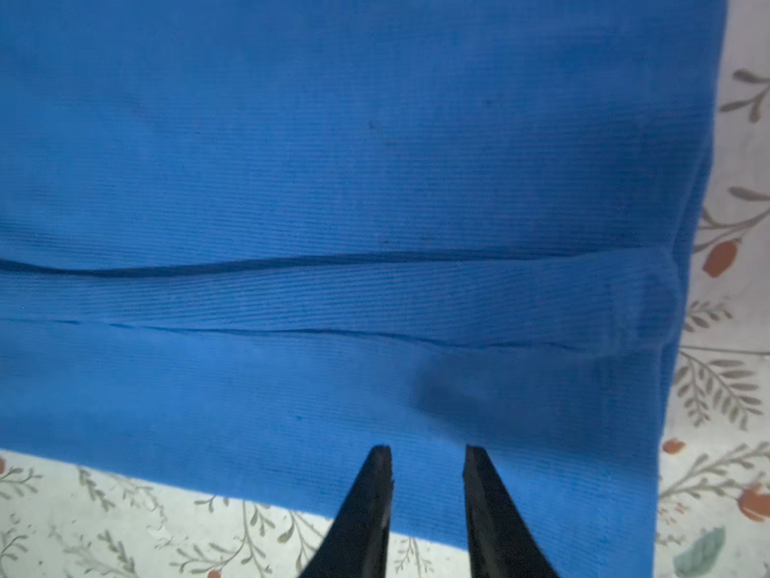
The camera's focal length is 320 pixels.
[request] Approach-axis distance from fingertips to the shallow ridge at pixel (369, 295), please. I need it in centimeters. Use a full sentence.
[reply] In the gripper's forward direction, the gap from the tips to the shallow ridge at pixel (369, 295) measures 3.1 cm.
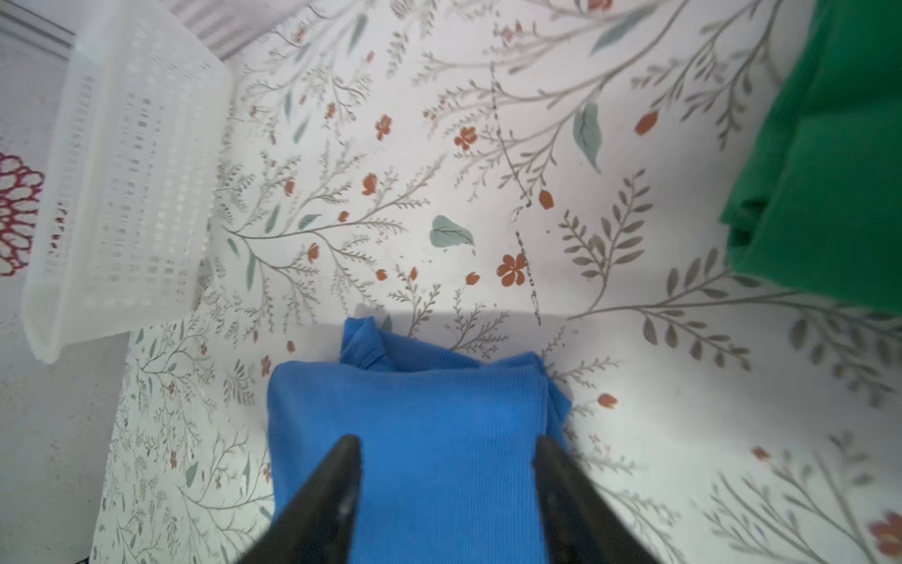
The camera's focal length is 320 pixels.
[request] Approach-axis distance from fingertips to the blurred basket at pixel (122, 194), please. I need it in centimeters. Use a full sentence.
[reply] In the gripper's forward direction, the gap from the tips to the blurred basket at pixel (122, 194) measures 22.6 cm.
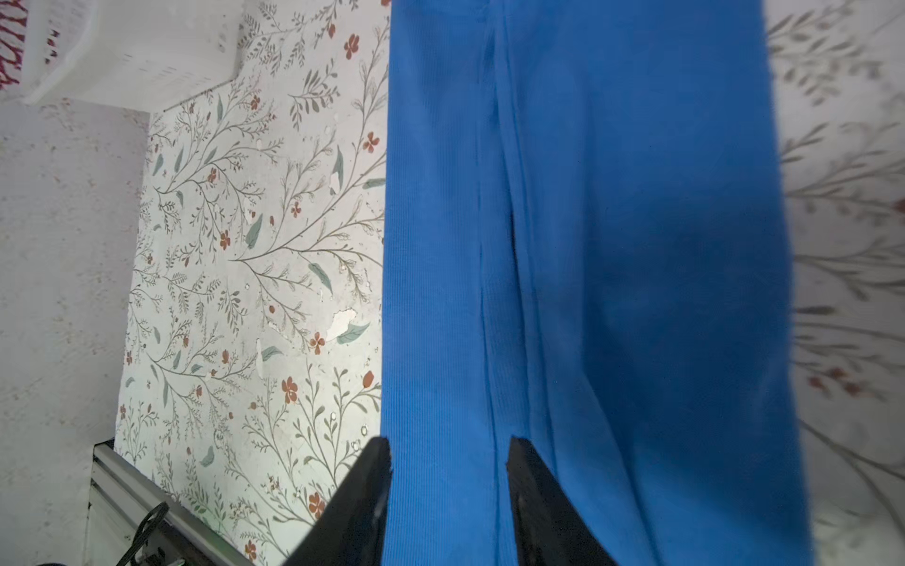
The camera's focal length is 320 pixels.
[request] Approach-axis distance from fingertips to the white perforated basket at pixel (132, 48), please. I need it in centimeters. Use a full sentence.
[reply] In the gripper's forward direction, the gap from the tips to the white perforated basket at pixel (132, 48) measures 24.2 cm.
